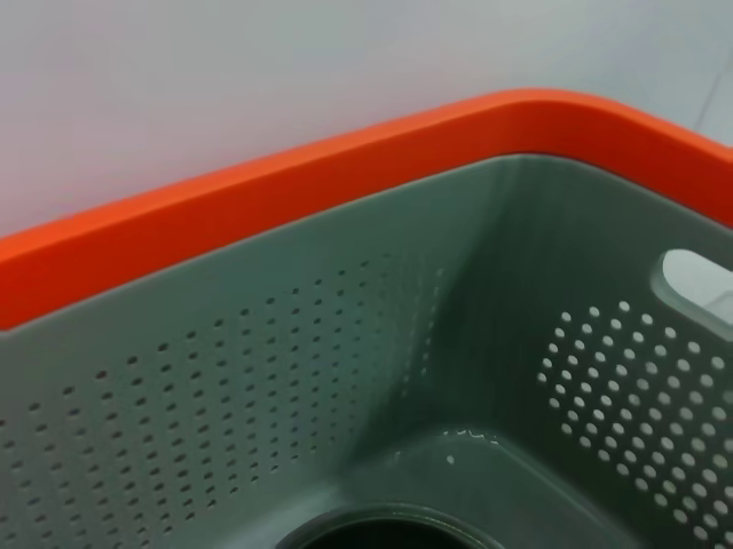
Q1. Depth reading at the spot at pixel (139,439) (millimetres)? Roughly is fine.
A1. 245

Q2. Based on this photo, what's the distance between the spot at pixel (124,65) and the spot at pixel (139,439) (millimetres)? Roughly is fine.
A2. 127

Q3. Is the spot at pixel (176,273) further away from the camera than the spot at pixel (562,95)? Return a boolean.
A3. false

Q4. Give the depth of the spot at pixel (507,130) relative to the camera. [millimetres] Roughly is fine.
A4. 264

